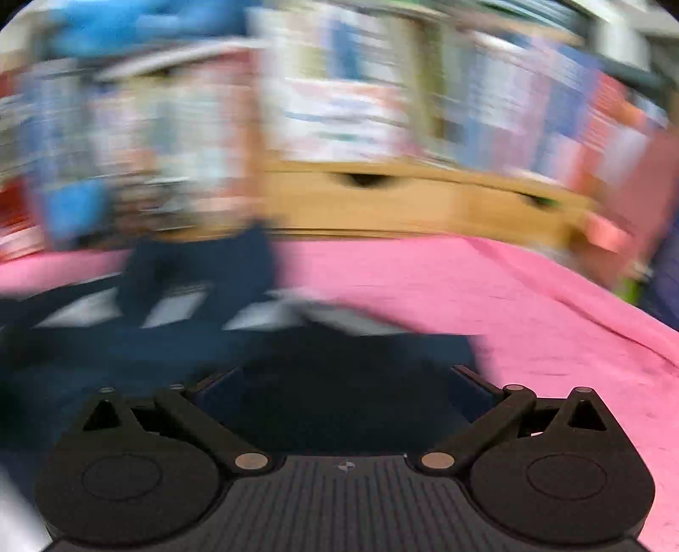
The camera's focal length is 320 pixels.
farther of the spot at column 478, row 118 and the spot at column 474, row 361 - the spot at column 478, row 118
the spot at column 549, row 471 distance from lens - 4.5 centimeters
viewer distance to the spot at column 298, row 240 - 34.4 centimeters
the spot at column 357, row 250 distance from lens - 32.4 centimeters
